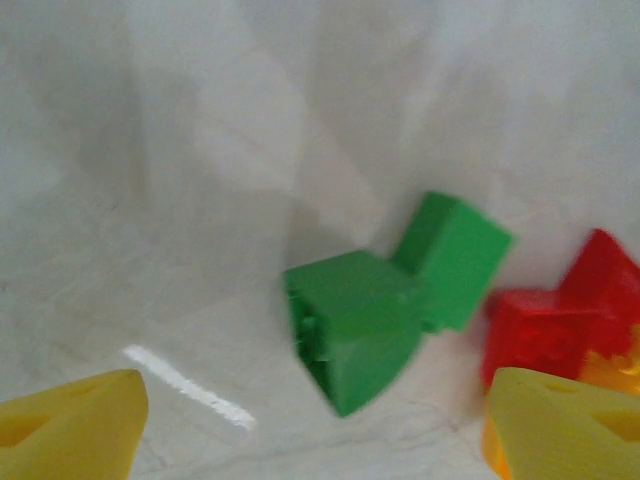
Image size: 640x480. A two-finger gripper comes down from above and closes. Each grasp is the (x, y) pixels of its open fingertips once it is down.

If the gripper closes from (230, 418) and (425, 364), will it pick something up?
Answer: No

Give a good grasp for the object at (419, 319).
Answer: [[269, 386], [411, 237]]

